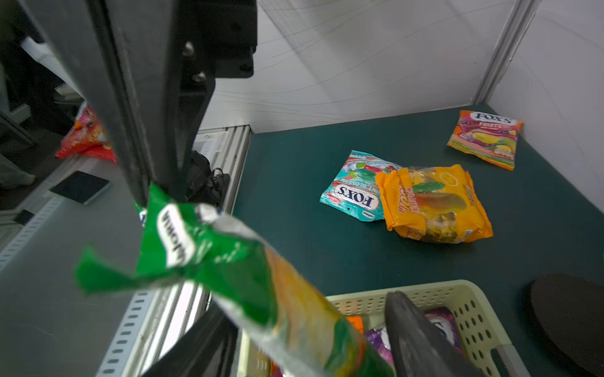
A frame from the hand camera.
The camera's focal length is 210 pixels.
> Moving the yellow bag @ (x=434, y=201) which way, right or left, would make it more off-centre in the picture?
Right.
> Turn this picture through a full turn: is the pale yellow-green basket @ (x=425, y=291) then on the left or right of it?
Right.
